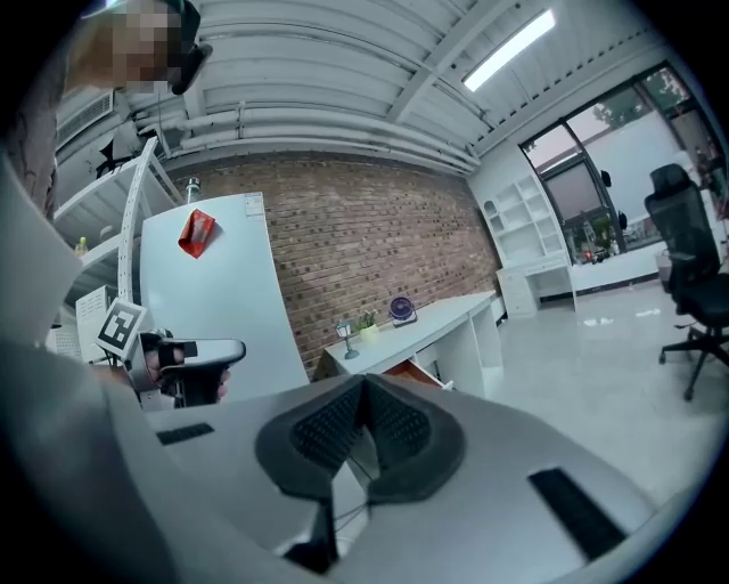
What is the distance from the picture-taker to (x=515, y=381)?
3.249 feet

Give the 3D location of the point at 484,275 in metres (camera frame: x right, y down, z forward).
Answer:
(1.736, -0.209, 2.202)

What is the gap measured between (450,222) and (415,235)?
2.504 ft

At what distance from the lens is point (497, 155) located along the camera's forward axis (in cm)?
195.7

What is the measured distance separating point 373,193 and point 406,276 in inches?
35.37

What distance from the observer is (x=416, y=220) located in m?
1.774

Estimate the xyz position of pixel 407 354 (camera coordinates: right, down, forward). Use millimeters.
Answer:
(204, 309, 789)

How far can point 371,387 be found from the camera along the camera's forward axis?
96mm

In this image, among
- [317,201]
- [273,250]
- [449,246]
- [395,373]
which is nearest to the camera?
[395,373]

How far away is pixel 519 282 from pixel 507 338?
0.819m

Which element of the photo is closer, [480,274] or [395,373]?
[395,373]

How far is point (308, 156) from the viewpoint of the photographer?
1.380m

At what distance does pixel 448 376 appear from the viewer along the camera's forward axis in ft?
4.270

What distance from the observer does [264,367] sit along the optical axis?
48.5cm

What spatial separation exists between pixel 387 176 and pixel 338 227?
985mm

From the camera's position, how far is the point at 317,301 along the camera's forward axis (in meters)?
1.197

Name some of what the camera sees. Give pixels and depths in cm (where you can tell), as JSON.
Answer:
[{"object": "desk", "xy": [443, 313]}, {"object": "drawer", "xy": [414, 370], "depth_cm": 80.6}]

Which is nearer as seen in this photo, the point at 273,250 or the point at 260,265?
the point at 260,265
